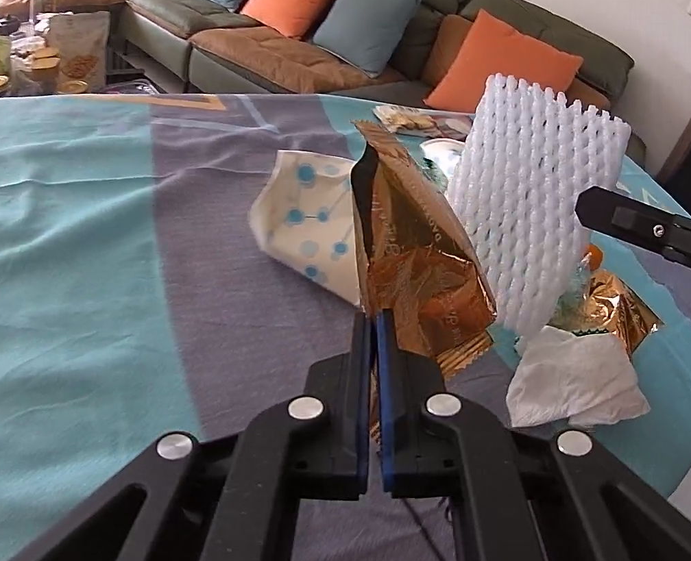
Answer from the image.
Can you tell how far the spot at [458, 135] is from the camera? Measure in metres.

0.432

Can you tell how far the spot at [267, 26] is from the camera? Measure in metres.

1.584

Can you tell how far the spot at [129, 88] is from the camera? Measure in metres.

0.896

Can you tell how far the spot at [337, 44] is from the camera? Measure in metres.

1.464

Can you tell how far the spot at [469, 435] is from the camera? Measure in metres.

0.073

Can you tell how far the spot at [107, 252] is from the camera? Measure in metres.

0.205

